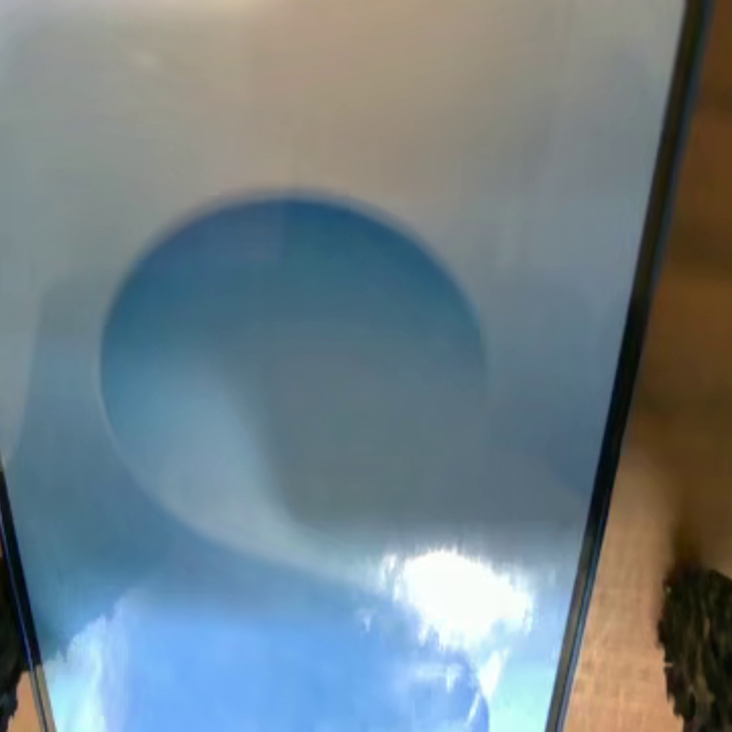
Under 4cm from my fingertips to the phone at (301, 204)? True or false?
false

